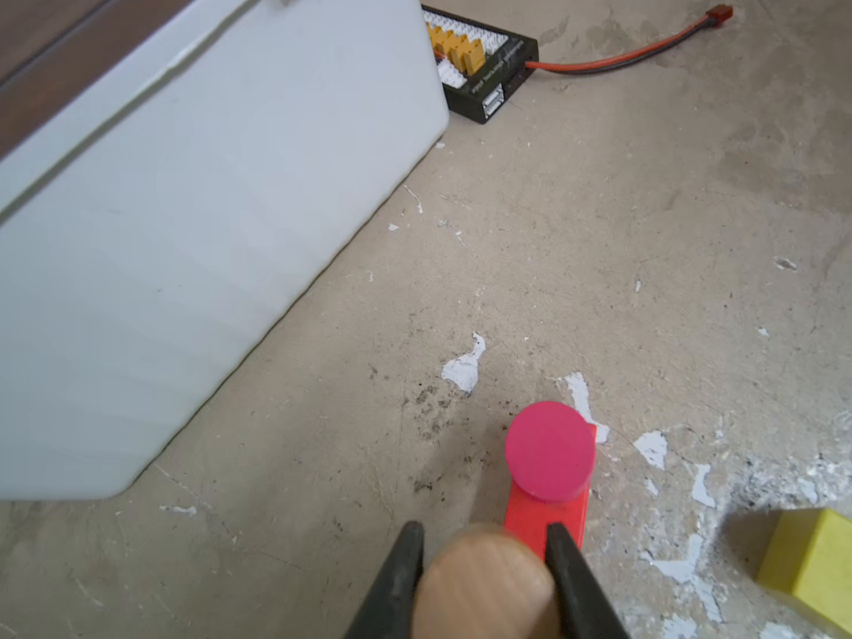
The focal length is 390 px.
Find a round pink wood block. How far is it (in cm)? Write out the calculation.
Position in the image: (551, 450)
Endpoints: (505, 445), (594, 458)
Size in pixels = √((594 - 505)² + (458 - 445)²) = 90 px
Physical size ≈ 2.9 cm
Distance from the camera = focal length × physical size / size in pixels = 390 × 2.9 / 90 = 12.6 cm
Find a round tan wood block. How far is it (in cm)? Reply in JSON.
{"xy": [487, 602], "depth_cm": 7.4}
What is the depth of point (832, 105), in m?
0.224
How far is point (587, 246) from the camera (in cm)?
22.2
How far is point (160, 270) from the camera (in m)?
0.173
